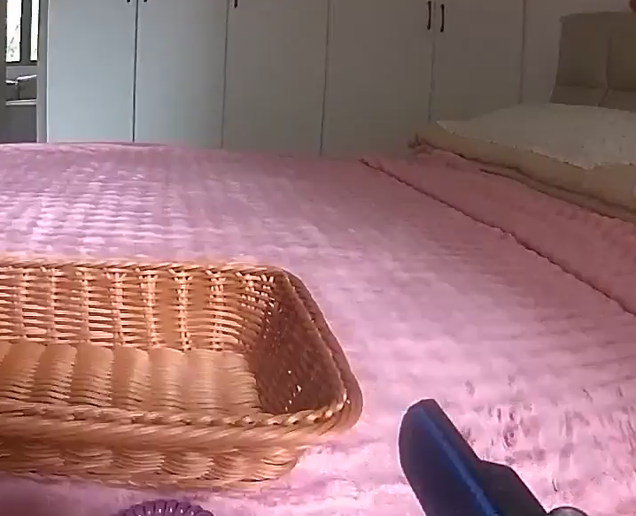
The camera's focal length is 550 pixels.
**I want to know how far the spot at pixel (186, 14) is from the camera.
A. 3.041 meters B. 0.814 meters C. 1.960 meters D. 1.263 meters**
C

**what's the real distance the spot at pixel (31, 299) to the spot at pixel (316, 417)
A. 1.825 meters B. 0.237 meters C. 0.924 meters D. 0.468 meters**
B

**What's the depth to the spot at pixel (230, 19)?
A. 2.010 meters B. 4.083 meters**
A

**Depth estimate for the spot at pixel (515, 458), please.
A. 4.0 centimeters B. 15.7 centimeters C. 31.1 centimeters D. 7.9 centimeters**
C

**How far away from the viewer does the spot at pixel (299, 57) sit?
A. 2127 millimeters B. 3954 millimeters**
A

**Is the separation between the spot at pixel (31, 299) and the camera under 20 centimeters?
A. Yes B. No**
B

